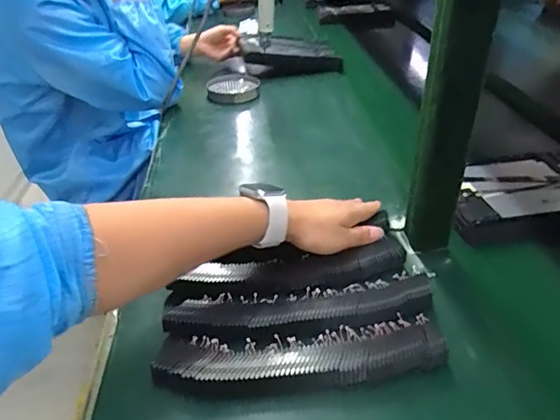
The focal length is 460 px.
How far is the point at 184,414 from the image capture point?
15.40 inches

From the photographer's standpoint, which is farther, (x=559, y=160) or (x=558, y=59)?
(x=558, y=59)

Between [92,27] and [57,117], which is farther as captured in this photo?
[57,117]

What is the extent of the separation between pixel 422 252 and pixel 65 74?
70.6cm

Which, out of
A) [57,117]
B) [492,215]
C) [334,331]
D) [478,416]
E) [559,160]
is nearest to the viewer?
[478,416]

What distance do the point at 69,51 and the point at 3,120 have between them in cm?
28.2

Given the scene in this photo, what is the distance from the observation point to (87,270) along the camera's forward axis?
0.338 meters

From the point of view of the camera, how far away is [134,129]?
3.406 ft

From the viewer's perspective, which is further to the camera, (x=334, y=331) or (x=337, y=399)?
(x=334, y=331)

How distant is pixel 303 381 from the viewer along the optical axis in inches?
15.82

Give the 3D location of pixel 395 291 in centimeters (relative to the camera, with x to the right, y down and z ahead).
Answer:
(11.9, 8.5, 48.2)

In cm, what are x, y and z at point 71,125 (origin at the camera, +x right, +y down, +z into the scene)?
(-45.3, -18.4, 97.6)

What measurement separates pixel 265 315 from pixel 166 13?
147.8 cm

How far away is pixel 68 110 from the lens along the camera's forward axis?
3.084 ft

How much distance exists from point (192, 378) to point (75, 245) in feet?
0.507

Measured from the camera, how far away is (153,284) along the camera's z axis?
1.300ft

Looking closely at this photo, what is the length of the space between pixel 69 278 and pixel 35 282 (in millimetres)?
40

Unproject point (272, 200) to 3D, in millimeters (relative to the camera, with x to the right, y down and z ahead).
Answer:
(-8, -10, 469)

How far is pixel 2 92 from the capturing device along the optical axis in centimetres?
88.0

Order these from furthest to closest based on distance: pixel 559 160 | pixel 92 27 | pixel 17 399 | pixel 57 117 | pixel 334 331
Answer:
pixel 17 399 > pixel 57 117 > pixel 92 27 > pixel 559 160 > pixel 334 331

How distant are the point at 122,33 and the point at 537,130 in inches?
53.09

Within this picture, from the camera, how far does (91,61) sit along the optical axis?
80.4 cm

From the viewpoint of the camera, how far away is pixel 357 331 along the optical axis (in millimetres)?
457
